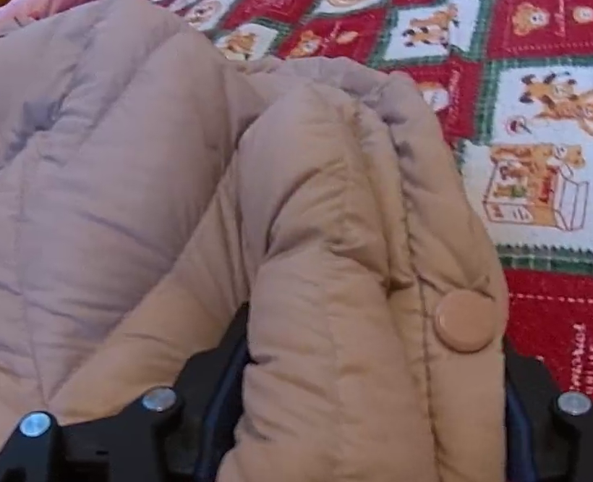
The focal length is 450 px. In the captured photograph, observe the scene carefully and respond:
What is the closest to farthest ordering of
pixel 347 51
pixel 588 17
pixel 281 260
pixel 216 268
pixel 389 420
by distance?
pixel 389 420 → pixel 281 260 → pixel 216 268 → pixel 588 17 → pixel 347 51

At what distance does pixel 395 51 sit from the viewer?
29.3cm

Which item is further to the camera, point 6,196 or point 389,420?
point 6,196

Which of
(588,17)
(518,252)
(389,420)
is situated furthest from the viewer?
(588,17)

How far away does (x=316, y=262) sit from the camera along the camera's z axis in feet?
0.297

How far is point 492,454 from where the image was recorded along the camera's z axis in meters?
0.074

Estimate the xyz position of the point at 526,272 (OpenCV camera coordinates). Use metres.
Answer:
(0.090, 0.014, 0.159)

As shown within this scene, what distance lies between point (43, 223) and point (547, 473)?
0.135 m

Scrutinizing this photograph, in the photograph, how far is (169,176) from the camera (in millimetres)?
116

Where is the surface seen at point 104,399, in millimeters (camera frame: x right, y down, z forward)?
(-46, 37, 94)

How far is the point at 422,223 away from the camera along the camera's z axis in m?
0.099

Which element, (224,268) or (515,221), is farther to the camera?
(515,221)

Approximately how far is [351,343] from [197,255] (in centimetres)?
5.3

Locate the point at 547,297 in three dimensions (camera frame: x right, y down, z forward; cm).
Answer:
(9.4, 2.4, 14.9)

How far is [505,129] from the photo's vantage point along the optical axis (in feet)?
0.673

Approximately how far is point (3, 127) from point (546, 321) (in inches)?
8.72

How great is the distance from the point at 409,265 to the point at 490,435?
41 mm

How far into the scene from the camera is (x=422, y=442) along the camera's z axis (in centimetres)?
7.2

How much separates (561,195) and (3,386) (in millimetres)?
220

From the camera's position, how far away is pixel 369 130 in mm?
115

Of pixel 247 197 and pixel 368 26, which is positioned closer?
pixel 247 197

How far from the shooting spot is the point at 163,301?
0.110 m

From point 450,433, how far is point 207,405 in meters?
0.047
